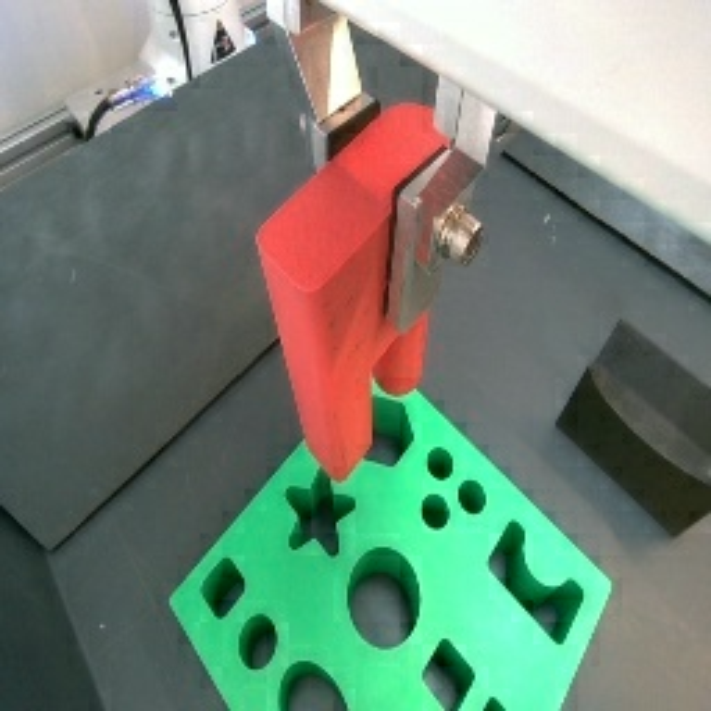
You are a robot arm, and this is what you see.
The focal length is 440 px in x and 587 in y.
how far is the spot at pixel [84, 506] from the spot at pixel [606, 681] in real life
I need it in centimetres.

~44.3 cm

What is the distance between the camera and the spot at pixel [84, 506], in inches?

It's roughly 15.1 in from the lens.

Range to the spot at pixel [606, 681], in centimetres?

It's roughly 32.7 cm from the lens.

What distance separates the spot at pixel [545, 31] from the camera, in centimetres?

It's 6.6 cm away.

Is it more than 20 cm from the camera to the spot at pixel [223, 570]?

yes

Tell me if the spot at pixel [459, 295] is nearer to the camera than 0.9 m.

yes

